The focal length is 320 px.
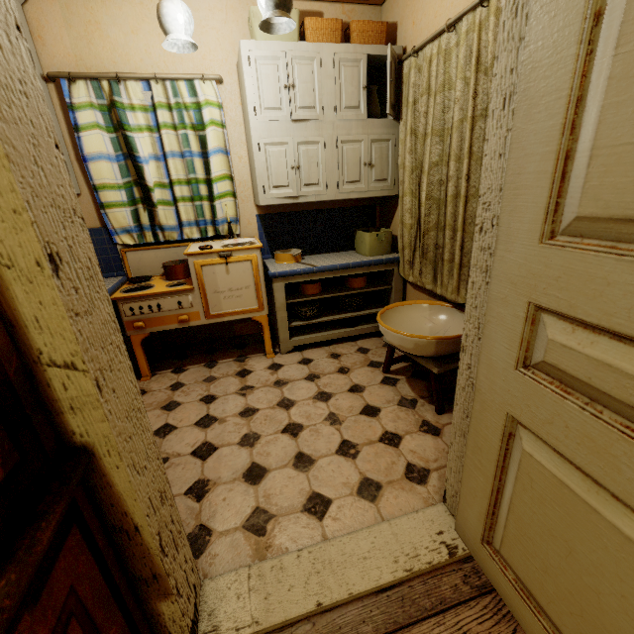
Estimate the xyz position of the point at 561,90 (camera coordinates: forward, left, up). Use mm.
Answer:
(693, -534, 495)

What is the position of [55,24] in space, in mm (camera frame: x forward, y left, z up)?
(2324, 1914, 2146)

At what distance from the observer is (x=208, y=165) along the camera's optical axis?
2.80 meters

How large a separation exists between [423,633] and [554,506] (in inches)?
26.7

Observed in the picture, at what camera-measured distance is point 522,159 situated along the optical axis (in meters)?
0.81

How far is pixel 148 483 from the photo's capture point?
0.88 meters

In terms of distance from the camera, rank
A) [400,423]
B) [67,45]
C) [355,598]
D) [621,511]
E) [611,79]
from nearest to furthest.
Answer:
[611,79]
[621,511]
[355,598]
[400,423]
[67,45]

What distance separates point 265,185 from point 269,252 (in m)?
0.79

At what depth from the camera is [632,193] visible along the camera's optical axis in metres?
0.60

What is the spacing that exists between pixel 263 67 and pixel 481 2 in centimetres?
144

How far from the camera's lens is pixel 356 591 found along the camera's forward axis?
120 cm

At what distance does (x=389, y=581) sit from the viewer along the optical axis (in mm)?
1226

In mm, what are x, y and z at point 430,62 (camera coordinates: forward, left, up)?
(2158, -772, 1730)

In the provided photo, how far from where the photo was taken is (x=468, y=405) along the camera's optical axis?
3.99ft

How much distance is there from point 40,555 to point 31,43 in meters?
3.36

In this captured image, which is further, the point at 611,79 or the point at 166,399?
the point at 166,399

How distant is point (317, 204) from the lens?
3.26m

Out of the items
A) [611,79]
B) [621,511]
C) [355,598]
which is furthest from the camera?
[355,598]

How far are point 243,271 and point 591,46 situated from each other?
7.69ft

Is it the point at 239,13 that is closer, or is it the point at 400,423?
the point at 400,423

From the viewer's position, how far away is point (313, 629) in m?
1.13

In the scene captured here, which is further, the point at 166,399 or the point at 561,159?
the point at 166,399

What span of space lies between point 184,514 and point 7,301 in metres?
1.42
